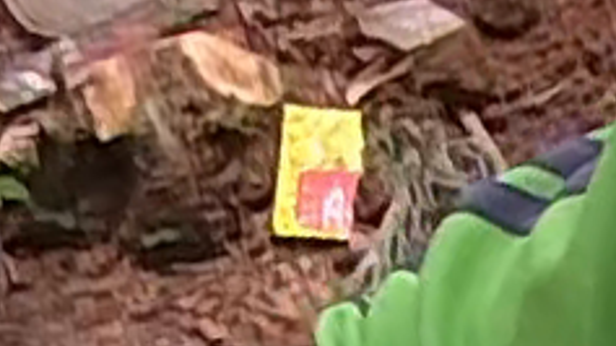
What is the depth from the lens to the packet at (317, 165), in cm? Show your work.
Edges: (325, 107), (312, 239)
Physical size across the line of sight: about 8.2 cm
Apparent size = sqrt((325 - 312)^2 + (239 - 107)^2) = 133 px
Focal length: about 1650 px
Depth = focal length * physical size / apparent size = 1650 * 8.2 / 133 = 101.7 cm
